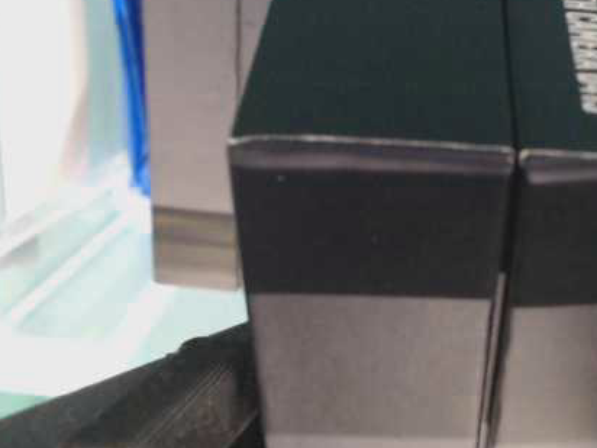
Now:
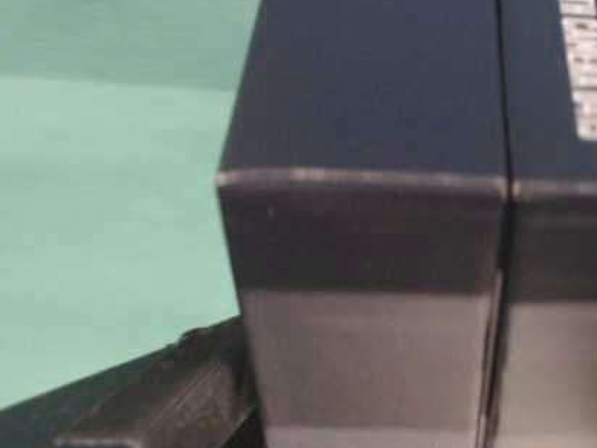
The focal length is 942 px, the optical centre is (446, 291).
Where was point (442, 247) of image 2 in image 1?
moved
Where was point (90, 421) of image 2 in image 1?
on the gripper
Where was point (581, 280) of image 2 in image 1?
moved
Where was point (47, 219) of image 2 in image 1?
out of view
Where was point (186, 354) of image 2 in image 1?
on the gripper
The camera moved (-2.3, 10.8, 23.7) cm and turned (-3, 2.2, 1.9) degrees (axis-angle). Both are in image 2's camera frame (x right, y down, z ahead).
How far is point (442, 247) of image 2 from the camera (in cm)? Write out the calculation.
Same point in image 1: it moved, so can't triangulate
Estimated depth ≈ 9.6 cm
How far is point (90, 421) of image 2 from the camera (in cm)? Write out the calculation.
Same point in image 1: it moves with the camera, so can't triangulate
Estimated depth ≈ 9.7 cm
